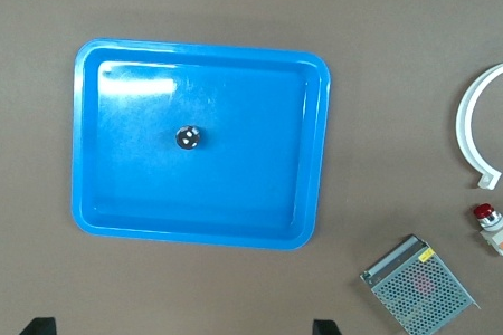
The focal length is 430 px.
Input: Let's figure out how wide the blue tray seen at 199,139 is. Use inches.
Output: 13.0 in
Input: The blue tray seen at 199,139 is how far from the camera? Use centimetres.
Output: 55.6 cm
